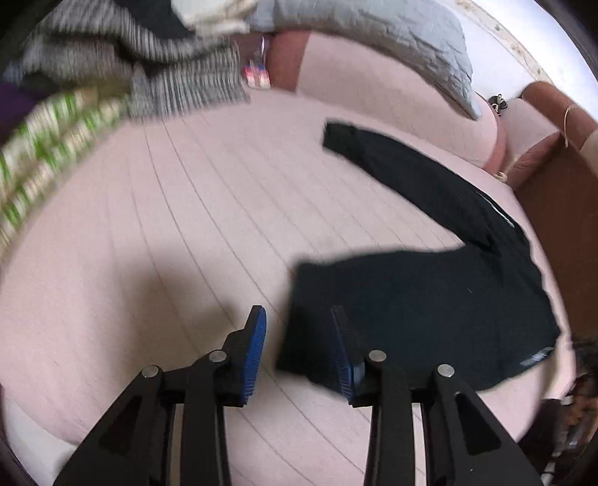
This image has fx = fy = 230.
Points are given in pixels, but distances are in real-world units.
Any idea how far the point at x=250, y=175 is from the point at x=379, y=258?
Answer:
17.0 cm
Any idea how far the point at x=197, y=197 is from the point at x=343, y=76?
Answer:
47.9 cm
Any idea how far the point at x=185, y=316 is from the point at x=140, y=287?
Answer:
4.6 cm
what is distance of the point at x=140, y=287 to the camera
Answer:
14.8 cm
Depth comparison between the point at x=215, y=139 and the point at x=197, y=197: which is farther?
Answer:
The point at x=215, y=139
